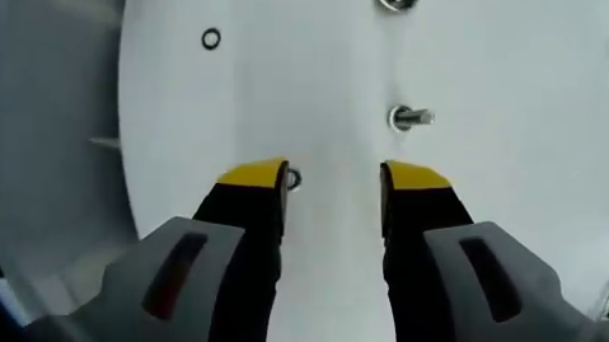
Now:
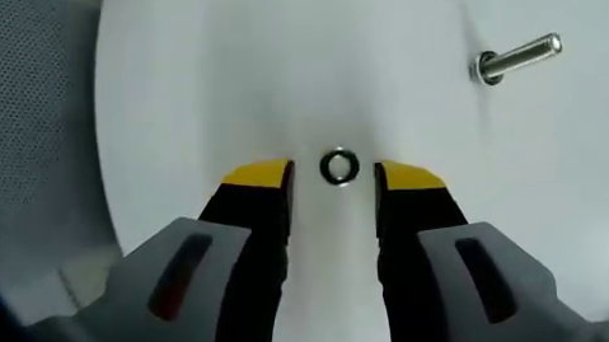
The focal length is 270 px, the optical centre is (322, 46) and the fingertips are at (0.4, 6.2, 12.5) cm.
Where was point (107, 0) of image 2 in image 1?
[123, 48]
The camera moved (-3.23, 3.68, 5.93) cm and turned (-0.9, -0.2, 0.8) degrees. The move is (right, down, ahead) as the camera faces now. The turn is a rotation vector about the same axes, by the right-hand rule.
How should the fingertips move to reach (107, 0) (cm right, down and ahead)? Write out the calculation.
Match in image 1: (123, 48)
Lens distortion: too large to triangulate
Estimated depth ≈ 15.3 cm
Right of the camera ≈ -16.1 cm
Down from the camera ≈ -3.4 cm
From the fingertips = (right, down, depth) - fingertips = (-16.1, -3.4, 15.3) - (0.4, 6.2, 12.5) = (-16.5, -9.6, 2.8) cm
Between the fingers? no
